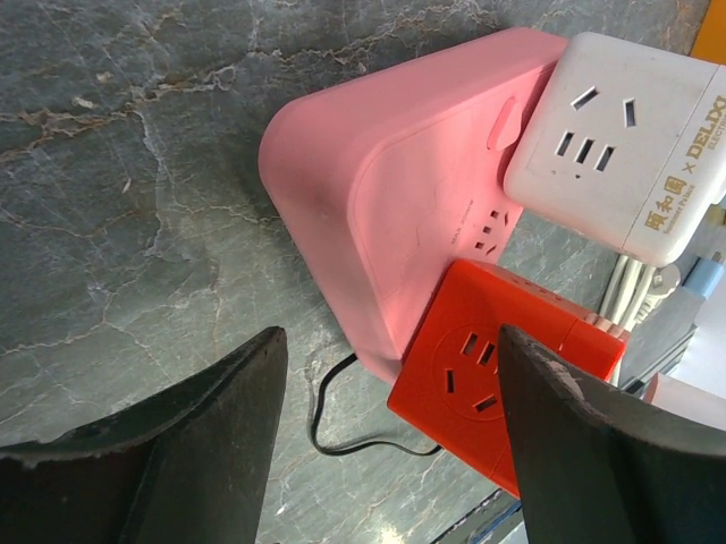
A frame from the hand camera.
Between point (516, 506) and point (631, 93), which is at greater depth?
Point (516, 506).

How much greater is the camera distance to point (457, 466) than to point (615, 423)?
~28.8 centimetres.

Depth estimate for point (48, 99), please.
~11.1 centimetres.

How far back from the lens is point (419, 197)?
~12.9 centimetres.

Please compute the straight-line distance between point (419, 197) and point (48, 99).
~8.7 centimetres.

How far back from the lens is point (369, 91)?
~12.3 centimetres.

